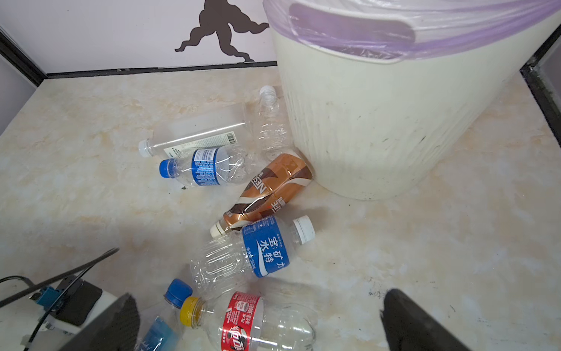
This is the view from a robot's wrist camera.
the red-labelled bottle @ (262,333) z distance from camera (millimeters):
274
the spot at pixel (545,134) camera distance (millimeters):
408
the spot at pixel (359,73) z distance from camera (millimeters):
190
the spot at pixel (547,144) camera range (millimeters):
400
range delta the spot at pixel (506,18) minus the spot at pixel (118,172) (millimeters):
-320
